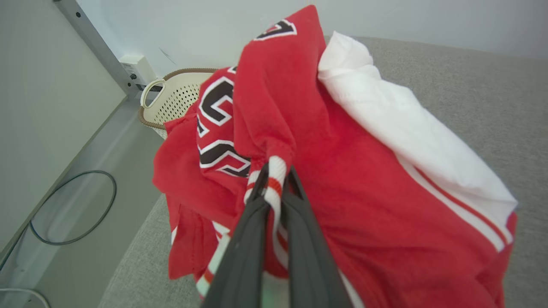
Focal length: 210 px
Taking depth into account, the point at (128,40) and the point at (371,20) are 60cm apart.
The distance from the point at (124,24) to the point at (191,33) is 19cm.
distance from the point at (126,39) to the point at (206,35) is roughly 25cm
